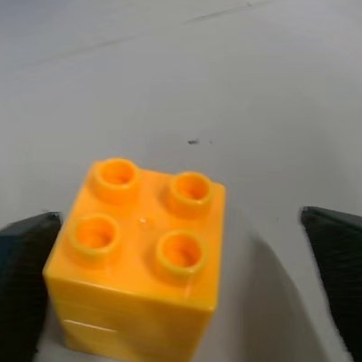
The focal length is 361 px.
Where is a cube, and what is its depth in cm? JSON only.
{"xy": [137, 267], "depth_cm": 7.2}
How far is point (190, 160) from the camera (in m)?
0.142
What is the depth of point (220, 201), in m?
0.086
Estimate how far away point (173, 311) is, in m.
0.071
